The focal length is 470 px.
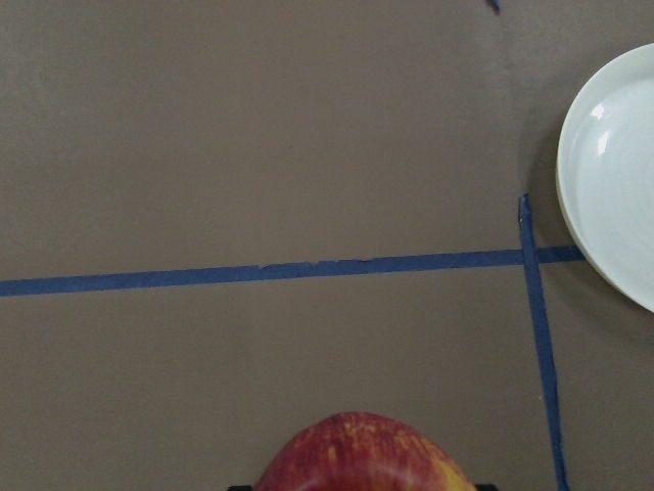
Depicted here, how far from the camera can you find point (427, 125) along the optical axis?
1.018ft

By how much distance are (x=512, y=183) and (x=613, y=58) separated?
100 mm

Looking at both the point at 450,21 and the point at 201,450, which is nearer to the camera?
the point at 201,450

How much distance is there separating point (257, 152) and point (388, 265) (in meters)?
0.11

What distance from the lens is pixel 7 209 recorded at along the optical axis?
0.30 meters

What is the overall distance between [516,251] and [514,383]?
8.0cm

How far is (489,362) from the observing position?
0.931 feet

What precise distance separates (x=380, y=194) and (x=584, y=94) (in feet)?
0.46

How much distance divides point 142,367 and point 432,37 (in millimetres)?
284

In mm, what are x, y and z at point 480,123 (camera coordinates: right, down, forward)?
(101, -81, 311)

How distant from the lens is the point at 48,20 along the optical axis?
322mm

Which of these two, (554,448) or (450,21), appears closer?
(554,448)

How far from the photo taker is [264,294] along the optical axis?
0.29 m

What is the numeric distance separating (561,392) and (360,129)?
0.665 ft

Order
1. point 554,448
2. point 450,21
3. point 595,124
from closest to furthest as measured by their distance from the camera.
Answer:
point 554,448 → point 595,124 → point 450,21

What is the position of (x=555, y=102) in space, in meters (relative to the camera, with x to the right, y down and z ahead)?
(0.151, -0.096, 0.314)

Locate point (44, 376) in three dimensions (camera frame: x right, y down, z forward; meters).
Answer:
(-0.170, 0.078, 0.284)

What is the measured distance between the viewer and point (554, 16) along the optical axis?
32.5 centimetres

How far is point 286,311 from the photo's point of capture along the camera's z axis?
290mm

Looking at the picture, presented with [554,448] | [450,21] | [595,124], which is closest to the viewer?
[554,448]

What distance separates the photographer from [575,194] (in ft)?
0.97

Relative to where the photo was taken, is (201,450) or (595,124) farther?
(595,124)

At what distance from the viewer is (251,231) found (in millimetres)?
298
